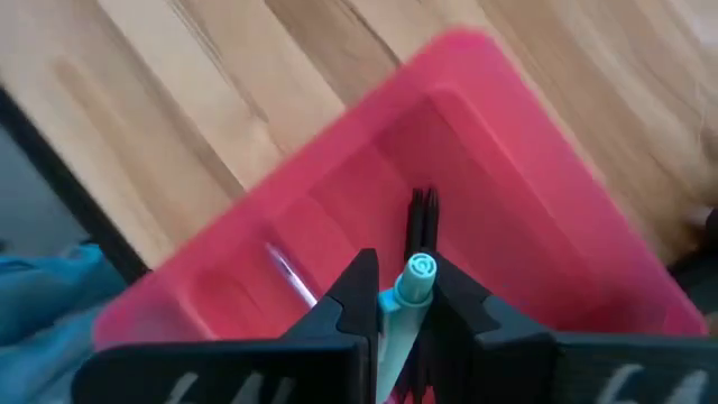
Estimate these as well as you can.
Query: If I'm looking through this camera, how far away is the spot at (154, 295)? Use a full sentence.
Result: Looking through the camera, the spot at (154, 295) is about 26.2 cm away.
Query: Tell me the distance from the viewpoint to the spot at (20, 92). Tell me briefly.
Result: The depth at the spot at (20, 92) is 25.7 cm.
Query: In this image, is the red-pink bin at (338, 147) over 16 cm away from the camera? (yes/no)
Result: Yes
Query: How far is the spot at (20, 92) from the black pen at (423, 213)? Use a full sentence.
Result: Between the spot at (20, 92) and the black pen at (423, 213), the distance is 29.6 cm.
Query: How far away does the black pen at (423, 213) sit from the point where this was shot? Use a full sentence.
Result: The distance from the camera to the black pen at (423, 213) is 22.9 cm.
